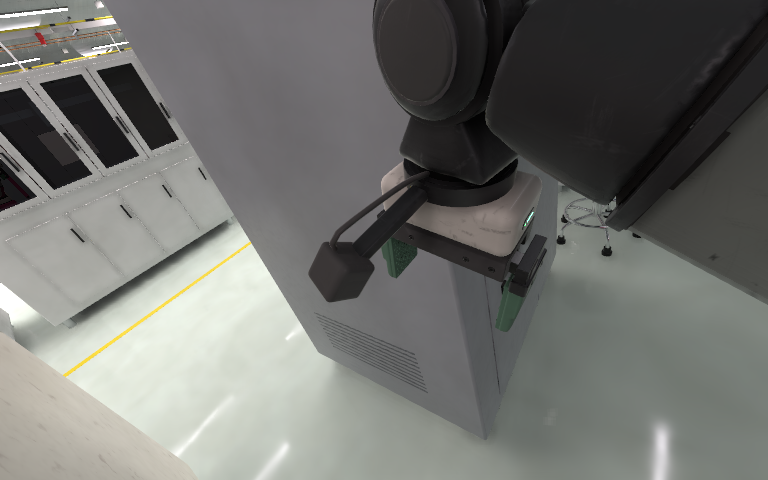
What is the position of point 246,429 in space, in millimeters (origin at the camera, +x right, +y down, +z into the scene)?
(-657, 905, 1489)

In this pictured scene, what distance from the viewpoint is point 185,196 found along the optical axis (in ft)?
10.671

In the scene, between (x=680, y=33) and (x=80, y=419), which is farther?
(x=80, y=419)

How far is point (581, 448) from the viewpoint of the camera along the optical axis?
42.67 inches

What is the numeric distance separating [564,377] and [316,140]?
1.340 metres

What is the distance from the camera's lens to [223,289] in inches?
101.83

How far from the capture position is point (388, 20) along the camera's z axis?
0.131 m

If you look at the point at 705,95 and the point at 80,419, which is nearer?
the point at 705,95

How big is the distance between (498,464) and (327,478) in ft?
2.144

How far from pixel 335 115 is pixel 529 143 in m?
0.546

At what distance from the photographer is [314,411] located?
1.470m

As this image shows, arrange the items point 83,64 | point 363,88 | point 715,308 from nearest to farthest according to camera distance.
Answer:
point 363,88
point 715,308
point 83,64

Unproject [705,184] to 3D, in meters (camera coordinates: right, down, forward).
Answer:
(0.094, -0.016, 0.091)

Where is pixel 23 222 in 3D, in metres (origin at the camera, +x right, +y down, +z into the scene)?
(-2.785, -0.135, 2.408)

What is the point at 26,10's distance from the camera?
565.4cm

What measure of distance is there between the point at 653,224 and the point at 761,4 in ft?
0.198

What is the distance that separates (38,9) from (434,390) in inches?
368.91

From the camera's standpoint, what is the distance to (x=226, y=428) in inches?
59.92

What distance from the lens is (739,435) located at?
1001 mm

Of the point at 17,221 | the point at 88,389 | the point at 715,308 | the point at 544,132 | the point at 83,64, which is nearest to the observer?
the point at 544,132

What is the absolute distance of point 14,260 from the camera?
2.397m

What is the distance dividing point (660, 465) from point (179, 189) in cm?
391.1

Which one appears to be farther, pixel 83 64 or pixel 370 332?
pixel 83 64
